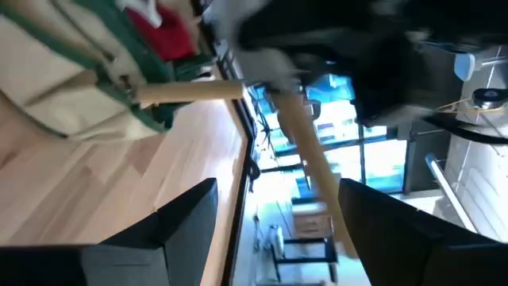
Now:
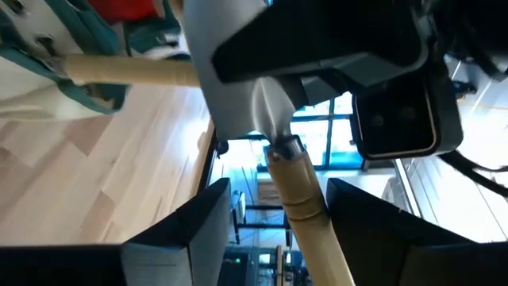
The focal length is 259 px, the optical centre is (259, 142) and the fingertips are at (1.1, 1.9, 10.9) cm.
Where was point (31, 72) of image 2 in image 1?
[114, 101]
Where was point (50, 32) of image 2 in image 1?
[128, 71]
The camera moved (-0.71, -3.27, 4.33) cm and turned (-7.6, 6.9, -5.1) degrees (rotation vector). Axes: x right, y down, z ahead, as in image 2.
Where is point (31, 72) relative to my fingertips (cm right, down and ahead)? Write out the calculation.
Match in image 1: (114, 101)
Lens distortion: small
Without the rotation = (114, 101) rotated by (7.6, -6.9, 5.1) degrees = (70, 44)
Parallax in x = 70 - 31 = 39 px
Pixels from centre = 70 - 259 = -189 px
Depth = (focal length * move right - pixels from centre * move ahead) / parallax = (259 * (-0.71) - (-189) * 4.33) / 39 = (-183.89 - (-818.37)) / 39 = 634.48 / 39 = 16.3 cm
Right of the camera ~ -14.6 cm
Down from the camera ~ -4.5 cm
Offset = (right, down, depth) - fingertips = (-14.6, -4.5, 16.3) - (1.1, 1.9, 10.9) = (-15.7, -6.4, 5.4) cm
Between the fingers? no
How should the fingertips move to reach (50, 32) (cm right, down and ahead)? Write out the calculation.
Match in image 1: (128, 71)
Lens distortion: small
Without the rotation = (128, 71) rotated by (7.6, -6.9, 5.1) degrees = (87, 11)
Parallax in x = 87 - 50 = 37 px
Pixels from centre = 87 - 259 = -172 px
Depth = (focal length * move right - pixels from centre * move ahead) / parallax = (259 * (-0.71) - (-172) * 4.33) / 37 = (-183.89 - (-744.76)) / 37 = 560.87 / 37 = 15.2 cm
Right of the camera = (x - centre x) * depth / focal length = (50 - 259) * 15.2 / 259 = -12.3 cm
Down from the camera = (y - centre y) * depth / focal length = (32 - 142) * 15.2 / 259 = -6.5 cm
Offset = (right, down, depth) - fingertips = (-12.3, -6.5, 15.2) - (1.1, 1.9, 10.9) = (-13.4, -8.4, 4.3) cm
Between the fingers? no
